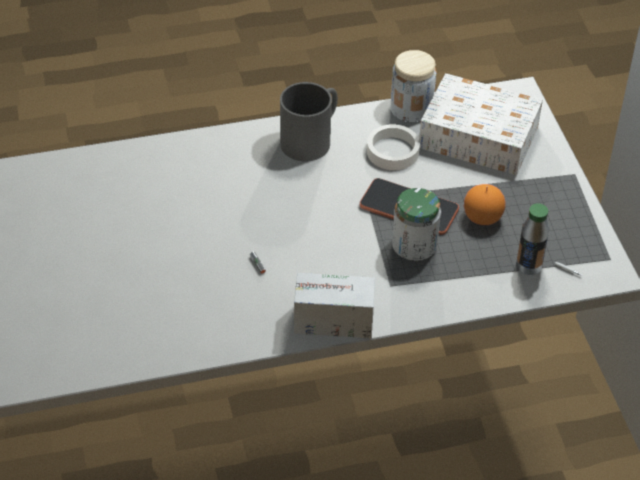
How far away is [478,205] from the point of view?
8.162 ft

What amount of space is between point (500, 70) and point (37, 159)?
1.719 m

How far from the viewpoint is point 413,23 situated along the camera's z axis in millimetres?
4131

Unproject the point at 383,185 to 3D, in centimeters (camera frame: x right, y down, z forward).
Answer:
(11.0, -9.5, 258.2)

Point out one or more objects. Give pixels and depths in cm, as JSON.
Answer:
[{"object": "box", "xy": [480, 124], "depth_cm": 260.9}]

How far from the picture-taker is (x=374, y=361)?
3.308m

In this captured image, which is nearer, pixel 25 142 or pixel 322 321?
pixel 322 321

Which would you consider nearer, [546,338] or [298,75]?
[546,338]

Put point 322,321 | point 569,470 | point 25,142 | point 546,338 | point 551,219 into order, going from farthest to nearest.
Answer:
point 25,142
point 546,338
point 569,470
point 551,219
point 322,321

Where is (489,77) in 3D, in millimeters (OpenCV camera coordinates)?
(454, -435, 3979)

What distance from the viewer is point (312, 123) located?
2.570 m

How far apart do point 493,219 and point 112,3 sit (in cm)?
198.7

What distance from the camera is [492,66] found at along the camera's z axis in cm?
401.0

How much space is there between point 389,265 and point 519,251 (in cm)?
21.5

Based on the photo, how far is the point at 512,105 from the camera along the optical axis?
2.645m

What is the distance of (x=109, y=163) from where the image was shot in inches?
103.24

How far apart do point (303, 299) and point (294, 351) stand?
3.48 inches

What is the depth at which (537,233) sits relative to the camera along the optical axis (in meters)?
2.386
